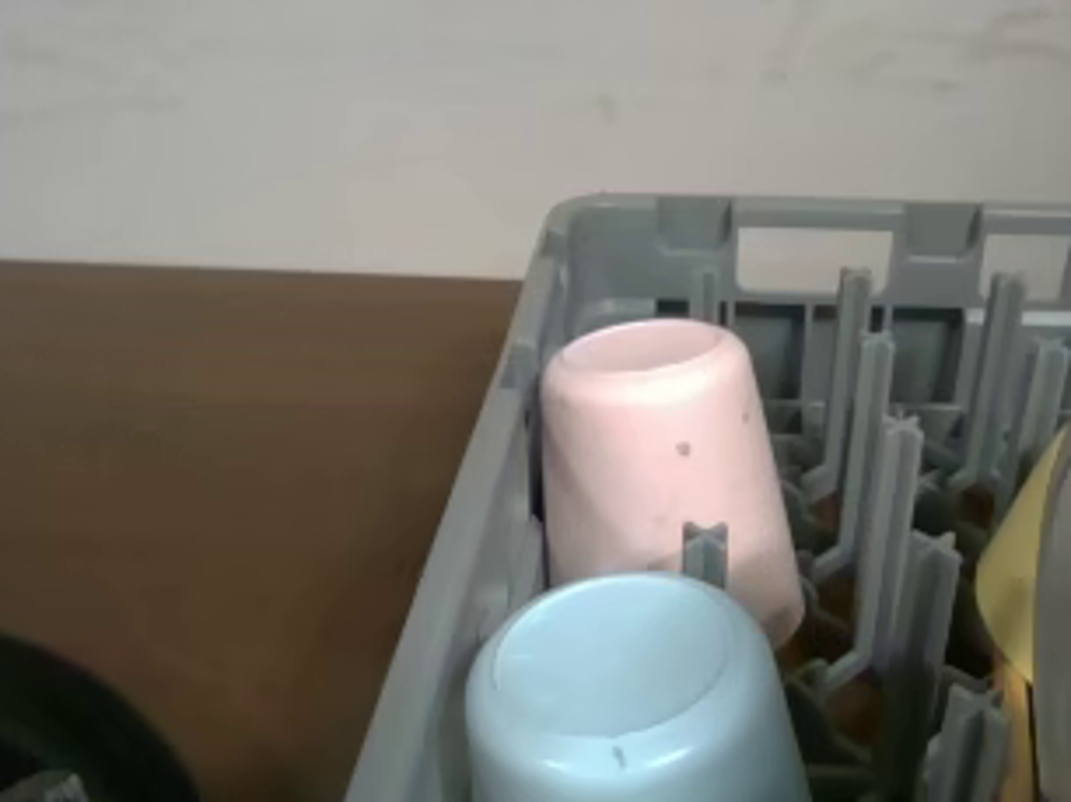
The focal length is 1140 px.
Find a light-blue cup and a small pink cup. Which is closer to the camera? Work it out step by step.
Light-blue cup: pixel (642, 793), depth ≈ 18.7 cm
Small pink cup: pixel (652, 408), depth ≈ 29.1 cm
Compare the depths: 18.7 < 29.1
Closer to the camera: light-blue cup
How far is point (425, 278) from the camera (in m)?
0.631
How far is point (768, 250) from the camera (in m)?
0.460
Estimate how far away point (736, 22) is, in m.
0.555
